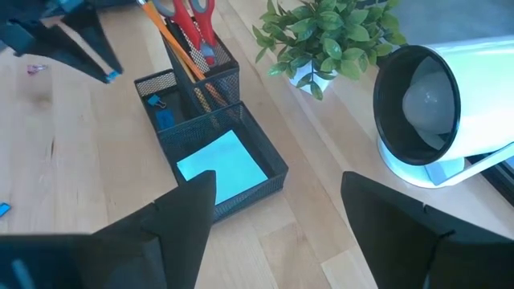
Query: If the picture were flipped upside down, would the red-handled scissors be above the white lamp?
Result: No.
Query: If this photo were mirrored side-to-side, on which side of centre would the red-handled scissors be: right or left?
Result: Right.
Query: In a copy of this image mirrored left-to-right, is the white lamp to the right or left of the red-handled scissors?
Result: Left.
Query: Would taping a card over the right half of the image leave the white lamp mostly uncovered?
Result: No.
